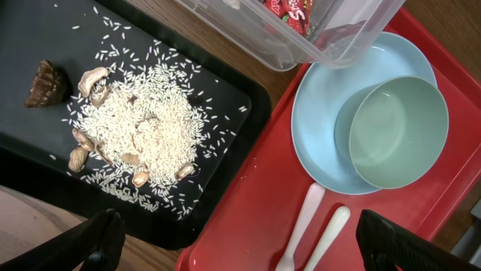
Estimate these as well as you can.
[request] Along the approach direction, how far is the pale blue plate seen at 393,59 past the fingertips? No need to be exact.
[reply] 22 cm
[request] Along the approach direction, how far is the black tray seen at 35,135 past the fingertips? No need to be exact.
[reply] 14 cm
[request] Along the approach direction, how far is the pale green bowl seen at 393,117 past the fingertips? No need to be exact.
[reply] 21 cm
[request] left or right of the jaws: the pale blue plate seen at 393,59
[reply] Right
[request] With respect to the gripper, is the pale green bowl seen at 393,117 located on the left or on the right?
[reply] Right
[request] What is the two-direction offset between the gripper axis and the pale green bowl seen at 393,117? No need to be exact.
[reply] 19 cm right / 4 cm down
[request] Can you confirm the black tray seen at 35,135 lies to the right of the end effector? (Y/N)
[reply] N
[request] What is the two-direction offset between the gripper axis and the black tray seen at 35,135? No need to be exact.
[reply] 20 cm left / 3 cm down
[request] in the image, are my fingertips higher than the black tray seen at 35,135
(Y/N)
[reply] N
